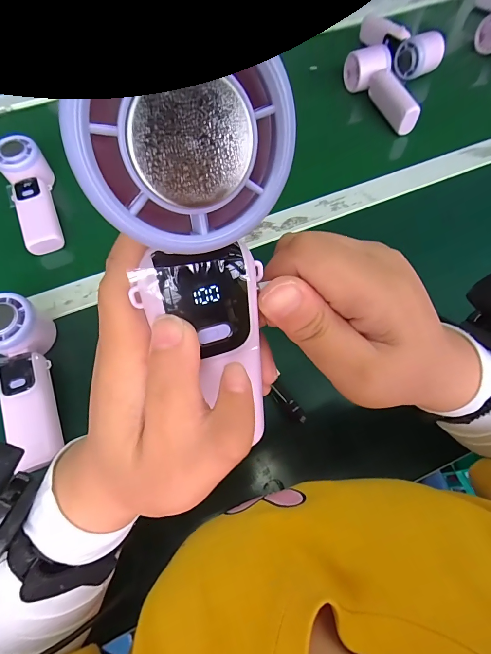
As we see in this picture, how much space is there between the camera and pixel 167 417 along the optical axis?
111 mm

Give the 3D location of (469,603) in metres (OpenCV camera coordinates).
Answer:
(0.103, 0.127, 0.159)

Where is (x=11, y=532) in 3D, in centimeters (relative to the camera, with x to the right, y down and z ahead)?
(-10.8, 9.6, 16.0)

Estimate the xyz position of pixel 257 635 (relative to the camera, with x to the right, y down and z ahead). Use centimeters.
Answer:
(0.6, 14.7, 16.4)

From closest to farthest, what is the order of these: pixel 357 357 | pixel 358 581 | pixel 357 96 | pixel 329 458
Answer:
pixel 357 357 < pixel 358 581 < pixel 329 458 < pixel 357 96

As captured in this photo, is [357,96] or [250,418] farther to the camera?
[357,96]

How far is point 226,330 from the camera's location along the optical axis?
5.05 inches

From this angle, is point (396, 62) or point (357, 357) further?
point (396, 62)

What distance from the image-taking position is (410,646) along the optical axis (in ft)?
0.510

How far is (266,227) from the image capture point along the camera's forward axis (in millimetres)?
443

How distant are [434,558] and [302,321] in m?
0.157

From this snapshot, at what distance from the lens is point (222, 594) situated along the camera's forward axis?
0.186 metres

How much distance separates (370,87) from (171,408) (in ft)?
2.120

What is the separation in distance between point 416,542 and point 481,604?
0.042m

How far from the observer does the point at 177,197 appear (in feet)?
0.284

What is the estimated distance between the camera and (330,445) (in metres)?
0.427

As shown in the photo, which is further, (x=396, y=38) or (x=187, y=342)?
(x=396, y=38)

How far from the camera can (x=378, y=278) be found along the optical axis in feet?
0.429

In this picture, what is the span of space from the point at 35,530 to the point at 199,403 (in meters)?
0.123

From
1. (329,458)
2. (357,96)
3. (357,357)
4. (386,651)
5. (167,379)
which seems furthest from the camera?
(357,96)

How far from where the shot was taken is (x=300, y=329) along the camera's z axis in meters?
0.136

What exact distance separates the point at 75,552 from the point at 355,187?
488mm

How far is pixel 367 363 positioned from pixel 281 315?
1.51 inches
